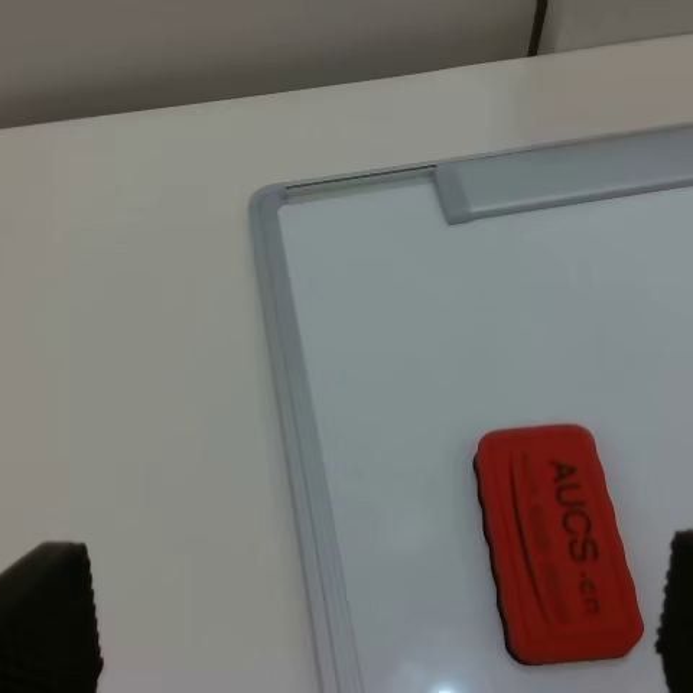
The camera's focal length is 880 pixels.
I need the width of the eraser.
Side to side, the width of the eraser is about 55 millimetres.
Compute the real length of the eraser.
The true length of the eraser, not its pixel size, is 101 millimetres.
From this vantage point, how far off is the eraser?
The distance between the lens and the eraser is 376 millimetres.
